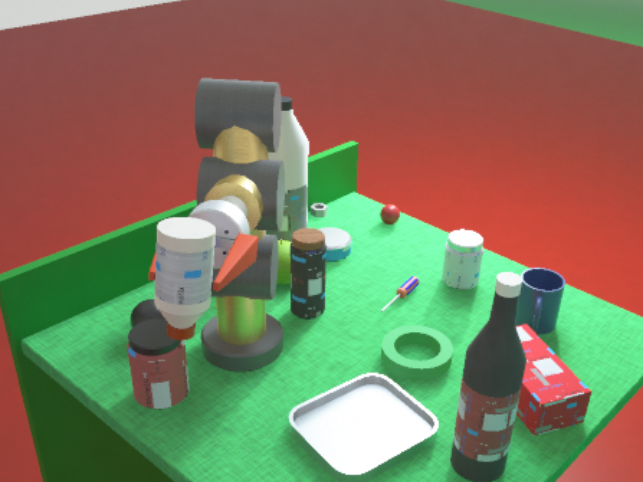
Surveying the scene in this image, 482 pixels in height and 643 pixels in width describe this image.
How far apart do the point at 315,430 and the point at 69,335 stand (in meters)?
0.462

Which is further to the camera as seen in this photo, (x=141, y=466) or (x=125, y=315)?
(x=141, y=466)

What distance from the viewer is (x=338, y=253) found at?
1496 millimetres

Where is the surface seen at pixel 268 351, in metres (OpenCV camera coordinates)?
(-0.083, 0.174, 1.208)

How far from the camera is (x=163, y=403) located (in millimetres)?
1123

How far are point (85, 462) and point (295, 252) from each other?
23.82 inches

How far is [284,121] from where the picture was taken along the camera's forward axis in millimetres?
1386

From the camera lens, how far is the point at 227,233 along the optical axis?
93.3 cm

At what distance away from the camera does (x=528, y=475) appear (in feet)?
3.356

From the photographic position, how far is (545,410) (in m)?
1.070

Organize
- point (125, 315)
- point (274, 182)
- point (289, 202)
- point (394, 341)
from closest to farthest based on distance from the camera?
point (274, 182) → point (394, 341) → point (125, 315) → point (289, 202)

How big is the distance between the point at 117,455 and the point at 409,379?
0.668 metres

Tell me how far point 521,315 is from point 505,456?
357mm

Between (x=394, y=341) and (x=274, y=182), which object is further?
(x=394, y=341)

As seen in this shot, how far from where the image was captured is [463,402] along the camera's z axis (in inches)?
38.30

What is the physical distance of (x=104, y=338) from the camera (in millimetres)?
1282

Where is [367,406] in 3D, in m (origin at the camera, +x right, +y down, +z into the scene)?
(0.069, 0.247, 1.138)
